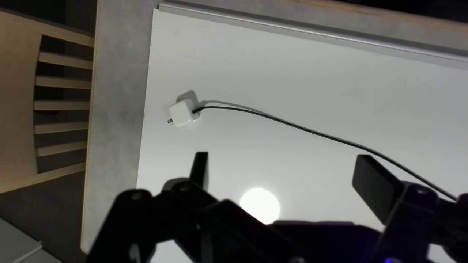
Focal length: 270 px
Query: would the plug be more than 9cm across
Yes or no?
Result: no
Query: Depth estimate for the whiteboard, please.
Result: 41.8cm
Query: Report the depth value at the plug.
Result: 52.3cm
